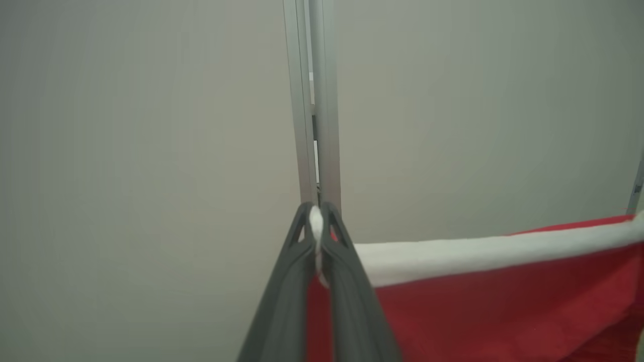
From the camera's point of view, how much farther is pixel (512, 200) than pixel (437, 157)? Use inches. Round it. Tell me briefly.
Close to 4 inches.
Which of pixel (79, 73) and pixel (77, 335) is the camera farther from? Answer in a sentence.
Pixel (77, 335) is farther.
how far is pixel (77, 335) from pixel (512, 200) in real life
Use inches. Round it. Answer in a sentence.
I get 36 inches.
Depth reading at pixel (91, 122)? Use inches. Round it. Tell me briefly.
Roughly 12 inches.
what depth is pixel (239, 231) at
Use inches. Round it. Answer in a sentence.
Its depth is about 16 inches.
